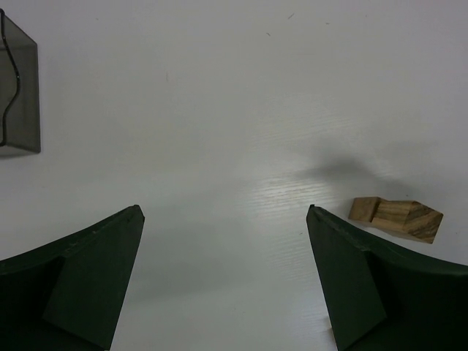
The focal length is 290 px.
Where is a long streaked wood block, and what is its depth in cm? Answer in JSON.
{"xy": [408, 219], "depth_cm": 25.1}
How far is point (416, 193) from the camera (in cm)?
37.1
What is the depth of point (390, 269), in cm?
7.0
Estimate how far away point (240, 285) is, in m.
0.355
